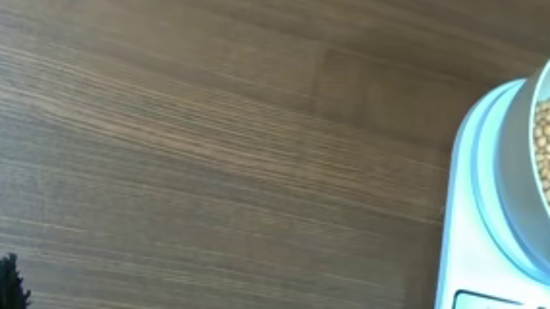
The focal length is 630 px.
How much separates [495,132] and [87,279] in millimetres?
256

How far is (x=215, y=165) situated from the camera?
0.391 m

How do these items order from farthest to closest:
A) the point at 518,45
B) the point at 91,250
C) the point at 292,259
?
the point at 518,45, the point at 292,259, the point at 91,250

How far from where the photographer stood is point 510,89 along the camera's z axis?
41.9cm

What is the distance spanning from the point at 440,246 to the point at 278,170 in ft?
0.392

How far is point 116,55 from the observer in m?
0.390

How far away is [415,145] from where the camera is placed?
427 millimetres

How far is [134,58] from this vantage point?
39.3 centimetres

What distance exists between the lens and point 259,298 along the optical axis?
38.0cm

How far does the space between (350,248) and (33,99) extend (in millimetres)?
209

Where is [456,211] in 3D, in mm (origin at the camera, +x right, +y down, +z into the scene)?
(117, 36, 403)

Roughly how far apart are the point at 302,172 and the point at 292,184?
0.010 m

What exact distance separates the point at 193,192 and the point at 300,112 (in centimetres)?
8.6

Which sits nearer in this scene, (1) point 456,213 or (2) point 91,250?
(2) point 91,250

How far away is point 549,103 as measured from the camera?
405 millimetres

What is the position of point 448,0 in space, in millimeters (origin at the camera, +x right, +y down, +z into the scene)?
(133, -117, 461)

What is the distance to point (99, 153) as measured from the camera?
1.232ft

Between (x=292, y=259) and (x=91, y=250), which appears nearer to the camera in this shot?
(x=91, y=250)

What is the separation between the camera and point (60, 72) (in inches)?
14.97

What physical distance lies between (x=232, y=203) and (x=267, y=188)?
0.077ft

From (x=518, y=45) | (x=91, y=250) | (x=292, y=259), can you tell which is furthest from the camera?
(x=518, y=45)

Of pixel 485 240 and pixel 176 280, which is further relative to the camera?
pixel 485 240

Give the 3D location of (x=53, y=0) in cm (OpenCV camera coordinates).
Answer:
(-13.5, -9.5, 38.8)
